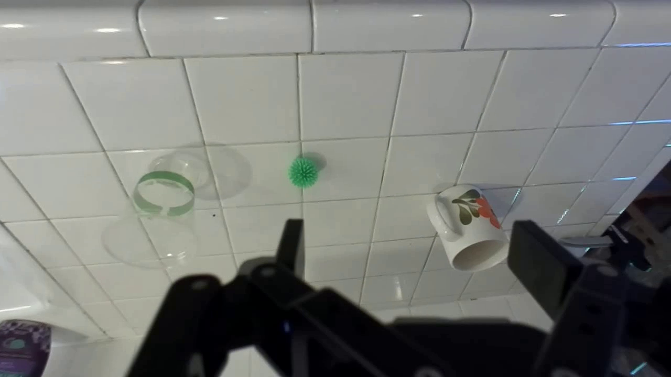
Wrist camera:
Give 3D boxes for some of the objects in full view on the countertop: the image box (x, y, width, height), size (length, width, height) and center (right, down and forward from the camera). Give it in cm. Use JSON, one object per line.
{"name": "green spiky ball", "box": [289, 158, 29, 30], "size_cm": [3.9, 3.3, 1.8], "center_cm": [-4.2, -2.3, 48.8]}

